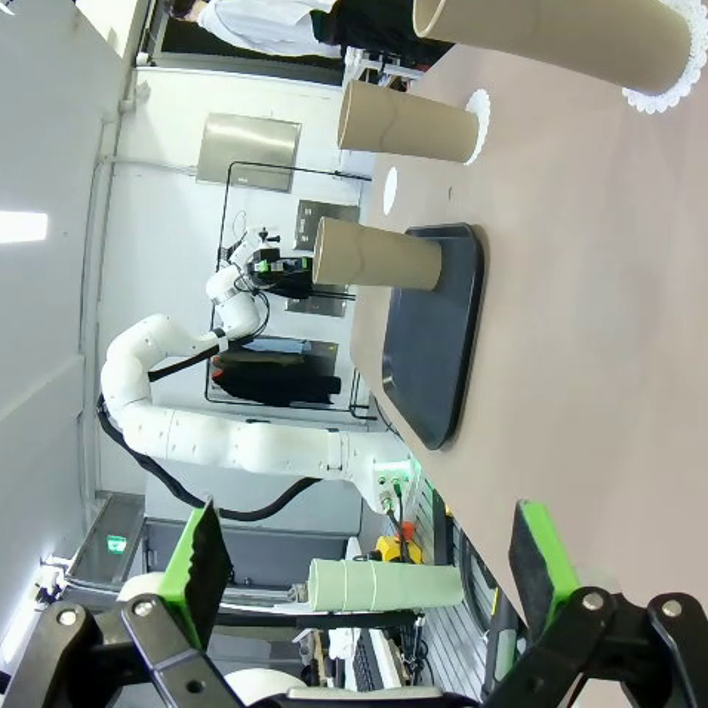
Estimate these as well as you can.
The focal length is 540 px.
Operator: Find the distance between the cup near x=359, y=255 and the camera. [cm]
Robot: about 64.1 cm
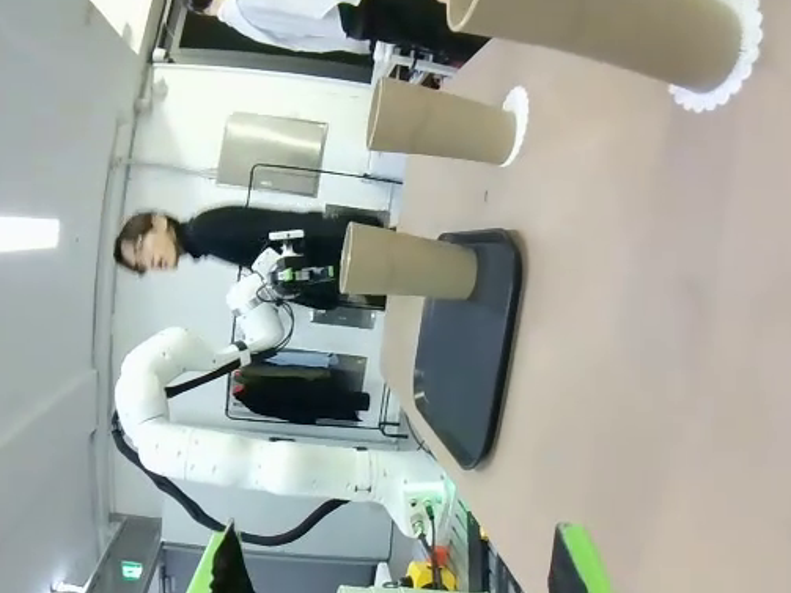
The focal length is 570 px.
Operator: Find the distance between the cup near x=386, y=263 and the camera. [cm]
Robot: about 64.1 cm
